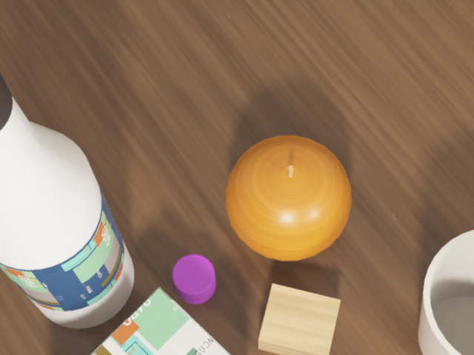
<question>For my lab report, what is the width of the cylinder in m? Number only.</question>
<answer>0.022</answer>
<question>Estimate the camera's range to the cylinder. Use m. Number only.</question>
<answer>0.481</answer>
